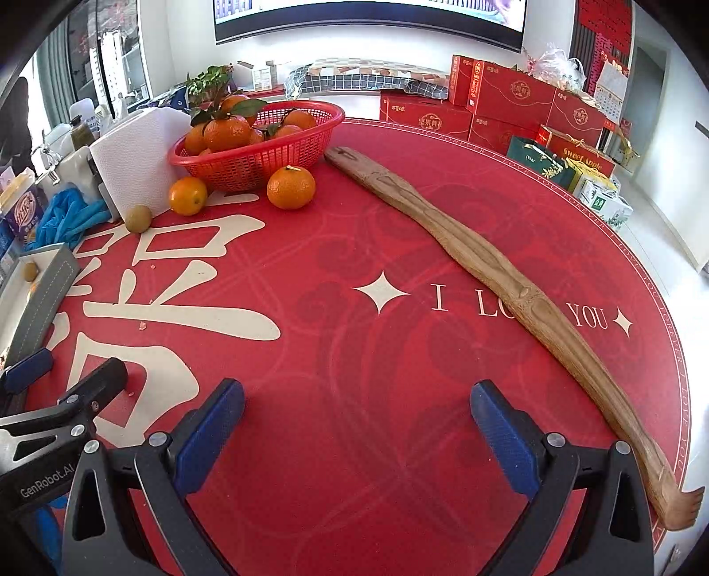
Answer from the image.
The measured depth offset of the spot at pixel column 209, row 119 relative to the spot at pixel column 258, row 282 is 1.4 inches.
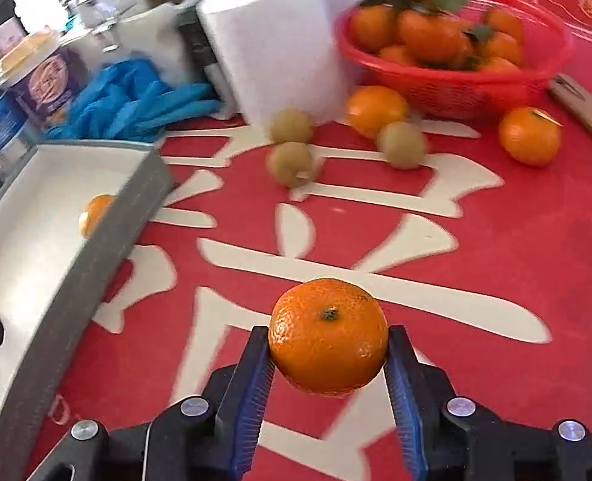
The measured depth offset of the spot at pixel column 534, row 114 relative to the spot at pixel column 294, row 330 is 2.9 inches.
